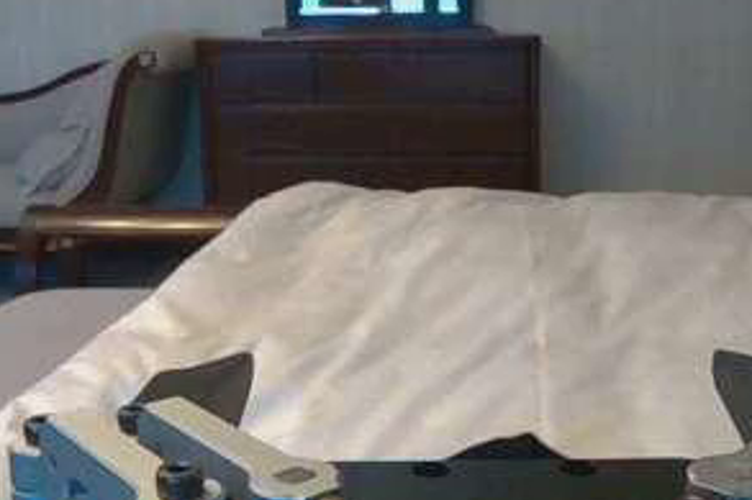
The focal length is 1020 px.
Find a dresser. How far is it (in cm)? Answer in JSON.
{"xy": [355, 108], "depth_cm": 337.5}
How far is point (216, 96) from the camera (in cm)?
340.3
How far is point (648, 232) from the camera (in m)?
1.52
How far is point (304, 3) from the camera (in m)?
3.79
